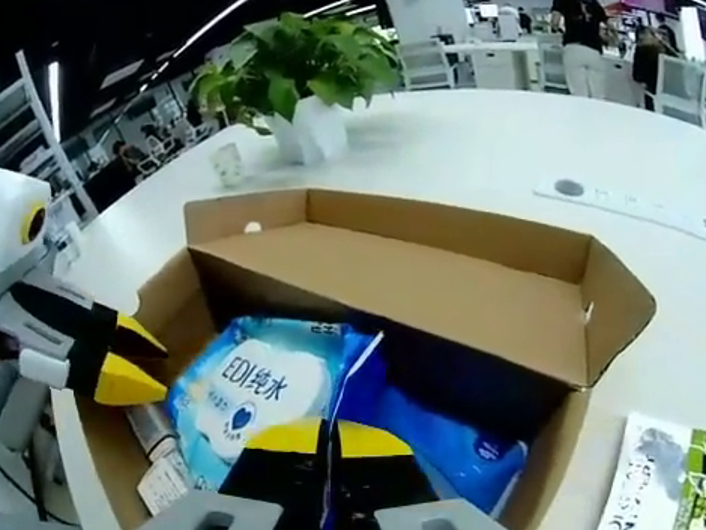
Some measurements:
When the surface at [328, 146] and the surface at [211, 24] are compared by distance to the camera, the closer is the surface at [328, 146].
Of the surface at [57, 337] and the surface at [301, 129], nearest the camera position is the surface at [57, 337].
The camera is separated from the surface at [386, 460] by 74 millimeters.
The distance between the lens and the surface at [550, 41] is 1781 millimeters.
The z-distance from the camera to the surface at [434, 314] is 139 millimeters.
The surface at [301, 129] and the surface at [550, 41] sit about 2715 millimeters from each other.
